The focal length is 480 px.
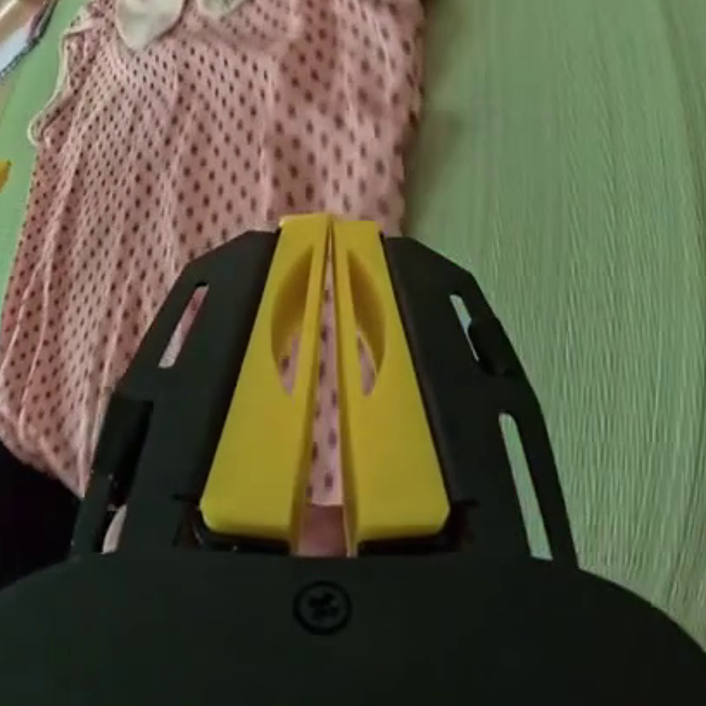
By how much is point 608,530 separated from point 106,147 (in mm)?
621

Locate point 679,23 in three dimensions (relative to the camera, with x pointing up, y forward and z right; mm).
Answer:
(200, 226, 224)

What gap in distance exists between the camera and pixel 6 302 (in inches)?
21.29

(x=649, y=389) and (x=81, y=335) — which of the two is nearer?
(x=649, y=389)

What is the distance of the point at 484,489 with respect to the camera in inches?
2.76

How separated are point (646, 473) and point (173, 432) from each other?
267mm

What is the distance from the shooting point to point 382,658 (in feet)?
0.16

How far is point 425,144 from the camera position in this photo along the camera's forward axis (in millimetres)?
317

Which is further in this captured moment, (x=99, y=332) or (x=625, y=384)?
(x=99, y=332)

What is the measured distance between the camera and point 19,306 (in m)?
0.53

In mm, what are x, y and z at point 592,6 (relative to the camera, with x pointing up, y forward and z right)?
(228, 253, 175)

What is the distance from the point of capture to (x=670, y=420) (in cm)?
24.3

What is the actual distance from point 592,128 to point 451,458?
0.28 metres

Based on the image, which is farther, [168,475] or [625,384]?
[625,384]

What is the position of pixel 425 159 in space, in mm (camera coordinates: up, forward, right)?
(133, 317, 53)

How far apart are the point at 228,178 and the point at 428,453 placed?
0.38 m

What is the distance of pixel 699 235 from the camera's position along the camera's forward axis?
234mm

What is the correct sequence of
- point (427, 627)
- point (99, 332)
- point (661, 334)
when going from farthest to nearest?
point (99, 332) → point (661, 334) → point (427, 627)

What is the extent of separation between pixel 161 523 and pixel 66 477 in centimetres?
50.8

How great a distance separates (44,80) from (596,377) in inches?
36.89

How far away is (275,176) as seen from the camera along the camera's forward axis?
36.1 centimetres

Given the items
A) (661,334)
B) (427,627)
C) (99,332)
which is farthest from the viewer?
(99,332)

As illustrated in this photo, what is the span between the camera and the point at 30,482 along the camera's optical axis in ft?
1.71
